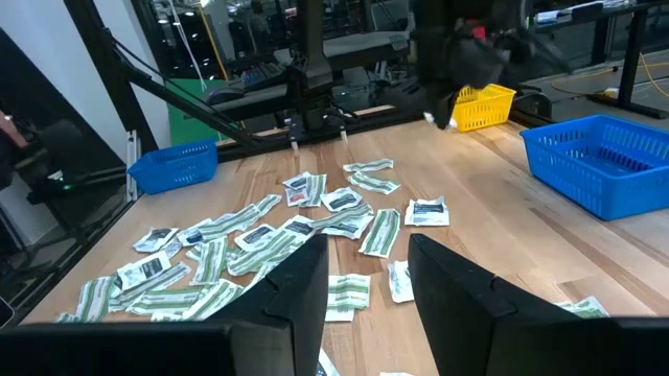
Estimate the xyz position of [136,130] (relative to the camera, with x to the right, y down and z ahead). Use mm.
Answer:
(-408, -120, 677)

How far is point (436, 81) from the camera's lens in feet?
1.405

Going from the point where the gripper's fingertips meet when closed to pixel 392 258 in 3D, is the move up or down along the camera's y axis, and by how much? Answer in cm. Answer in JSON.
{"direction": "down", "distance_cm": 5.2}

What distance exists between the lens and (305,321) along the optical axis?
6.9 cm

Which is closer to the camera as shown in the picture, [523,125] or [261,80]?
[523,125]

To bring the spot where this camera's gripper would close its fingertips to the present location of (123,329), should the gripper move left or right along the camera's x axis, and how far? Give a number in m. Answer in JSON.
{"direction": "left", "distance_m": 0.033}

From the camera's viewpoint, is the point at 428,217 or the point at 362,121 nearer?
the point at 428,217

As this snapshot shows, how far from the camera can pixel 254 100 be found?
1.025 metres

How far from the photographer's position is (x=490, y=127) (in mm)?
614

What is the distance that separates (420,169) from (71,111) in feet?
10.920

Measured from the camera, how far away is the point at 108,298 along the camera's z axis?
1.214 feet

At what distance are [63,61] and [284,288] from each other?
3627 mm

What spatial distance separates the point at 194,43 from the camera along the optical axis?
3411 mm

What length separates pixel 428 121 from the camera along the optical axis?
2.335 feet

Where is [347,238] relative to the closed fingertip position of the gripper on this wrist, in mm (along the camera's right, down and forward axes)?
(-1, 39, 284)

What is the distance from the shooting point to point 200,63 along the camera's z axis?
137.39 inches

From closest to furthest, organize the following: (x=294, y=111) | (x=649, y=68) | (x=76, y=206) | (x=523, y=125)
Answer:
(x=523, y=125) → (x=76, y=206) → (x=294, y=111) → (x=649, y=68)

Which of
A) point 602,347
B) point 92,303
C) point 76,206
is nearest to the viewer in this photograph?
point 602,347

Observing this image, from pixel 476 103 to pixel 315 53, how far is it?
31.2cm

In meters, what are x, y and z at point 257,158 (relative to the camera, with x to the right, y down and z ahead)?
(-0.171, -0.065, 0.710)

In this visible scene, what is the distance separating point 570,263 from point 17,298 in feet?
1.943

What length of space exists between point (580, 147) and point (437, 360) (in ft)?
1.509

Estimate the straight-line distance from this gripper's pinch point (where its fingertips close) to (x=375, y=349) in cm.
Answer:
18.0

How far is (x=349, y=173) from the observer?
552mm

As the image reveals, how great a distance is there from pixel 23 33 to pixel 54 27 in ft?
0.700

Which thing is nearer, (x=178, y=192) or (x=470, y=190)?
(x=470, y=190)

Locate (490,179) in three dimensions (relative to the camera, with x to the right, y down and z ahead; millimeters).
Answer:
(202, -14, 450)
